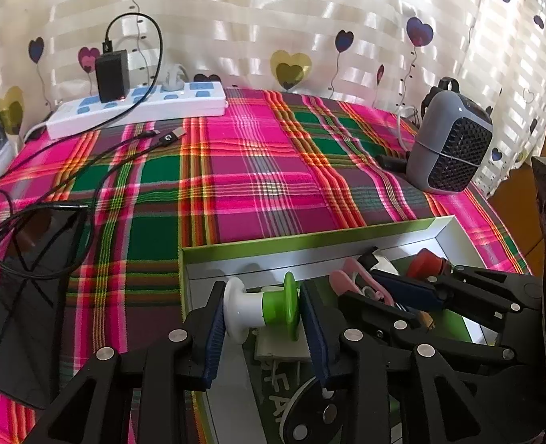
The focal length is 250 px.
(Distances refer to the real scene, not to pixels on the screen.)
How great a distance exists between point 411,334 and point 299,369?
0.216 feet

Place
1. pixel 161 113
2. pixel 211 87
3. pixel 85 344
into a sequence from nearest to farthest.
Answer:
1. pixel 85 344
2. pixel 161 113
3. pixel 211 87

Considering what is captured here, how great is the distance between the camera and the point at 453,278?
13.3cm

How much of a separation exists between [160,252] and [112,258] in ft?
0.119

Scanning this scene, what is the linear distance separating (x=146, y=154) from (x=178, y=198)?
0.079m

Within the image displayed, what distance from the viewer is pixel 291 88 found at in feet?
1.284

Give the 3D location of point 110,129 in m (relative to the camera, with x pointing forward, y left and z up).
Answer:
(0.243, 0.200, 0.116)

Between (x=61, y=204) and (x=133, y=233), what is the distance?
0.065 metres

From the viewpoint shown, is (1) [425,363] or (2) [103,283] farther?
(2) [103,283]

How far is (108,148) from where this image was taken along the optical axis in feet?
0.717

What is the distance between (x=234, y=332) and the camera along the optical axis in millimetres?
97

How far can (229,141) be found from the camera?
0.836ft

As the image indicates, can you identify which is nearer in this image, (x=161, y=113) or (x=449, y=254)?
(x=449, y=254)

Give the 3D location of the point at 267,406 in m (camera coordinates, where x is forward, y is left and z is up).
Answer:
(0.104, 0.002, -0.098)

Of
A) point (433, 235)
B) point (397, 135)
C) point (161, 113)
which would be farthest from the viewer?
point (397, 135)

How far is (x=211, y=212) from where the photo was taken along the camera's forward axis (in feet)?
0.606

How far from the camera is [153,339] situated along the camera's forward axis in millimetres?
117

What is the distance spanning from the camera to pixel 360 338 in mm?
74

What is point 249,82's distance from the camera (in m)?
0.369

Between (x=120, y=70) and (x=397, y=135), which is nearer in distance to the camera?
(x=120, y=70)

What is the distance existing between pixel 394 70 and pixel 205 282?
51.4 centimetres

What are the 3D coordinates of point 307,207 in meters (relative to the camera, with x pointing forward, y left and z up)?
(0.209, -0.029, 0.012)

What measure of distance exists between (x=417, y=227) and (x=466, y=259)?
2.75 inches
